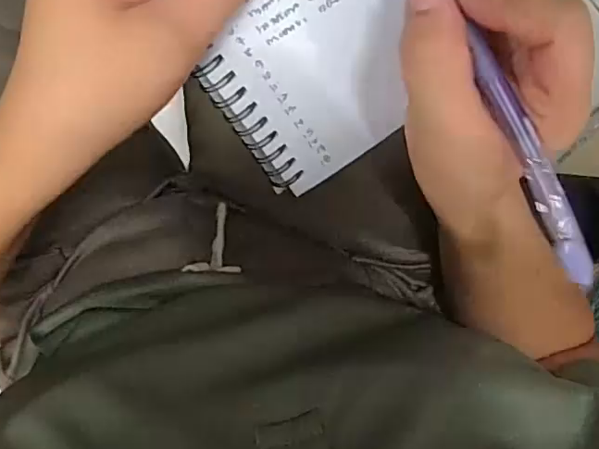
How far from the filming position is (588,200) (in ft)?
2.09

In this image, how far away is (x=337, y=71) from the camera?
0.23m

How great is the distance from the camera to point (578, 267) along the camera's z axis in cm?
18.3

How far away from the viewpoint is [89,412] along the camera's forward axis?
194 mm

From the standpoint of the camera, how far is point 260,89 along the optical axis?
22.0cm

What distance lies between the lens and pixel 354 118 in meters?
0.24

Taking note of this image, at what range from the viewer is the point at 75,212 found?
0.34 meters

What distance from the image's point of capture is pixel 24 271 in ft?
1.10
